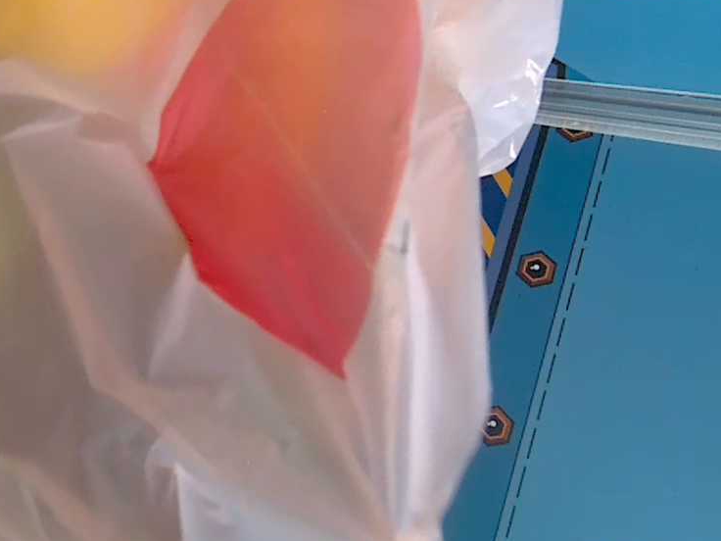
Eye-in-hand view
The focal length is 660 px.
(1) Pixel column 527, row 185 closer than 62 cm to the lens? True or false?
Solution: false
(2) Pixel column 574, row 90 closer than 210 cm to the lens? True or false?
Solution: true
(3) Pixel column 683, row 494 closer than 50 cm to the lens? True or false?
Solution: false
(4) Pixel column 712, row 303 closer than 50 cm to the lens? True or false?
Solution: false
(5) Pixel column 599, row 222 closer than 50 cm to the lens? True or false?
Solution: false
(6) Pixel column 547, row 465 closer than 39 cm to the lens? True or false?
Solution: false
